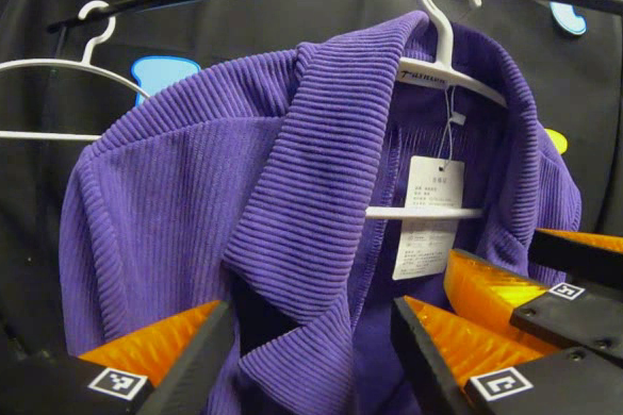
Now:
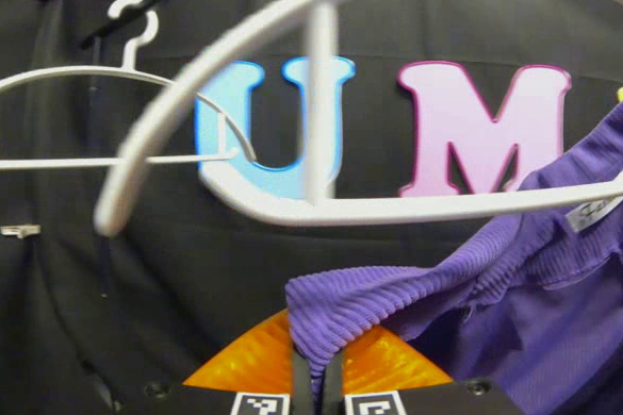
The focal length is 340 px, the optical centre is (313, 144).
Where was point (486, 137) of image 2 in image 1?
hidden
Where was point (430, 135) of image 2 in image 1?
hidden
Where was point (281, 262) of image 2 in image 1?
hidden
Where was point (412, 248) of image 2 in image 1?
hidden
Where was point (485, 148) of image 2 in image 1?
hidden
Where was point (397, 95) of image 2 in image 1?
hidden
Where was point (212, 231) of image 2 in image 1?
hidden
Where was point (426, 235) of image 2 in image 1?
hidden
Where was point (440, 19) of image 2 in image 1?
hidden
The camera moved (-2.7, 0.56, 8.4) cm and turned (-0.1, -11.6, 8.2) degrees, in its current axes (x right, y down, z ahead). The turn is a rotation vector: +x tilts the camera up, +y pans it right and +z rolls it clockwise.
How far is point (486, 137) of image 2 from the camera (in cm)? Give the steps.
Same point in image 1: hidden, so can't triangulate
Estimated depth ≈ 58.3 cm
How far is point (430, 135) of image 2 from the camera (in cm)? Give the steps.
Same point in image 1: hidden, so can't triangulate
Estimated depth ≈ 59.9 cm
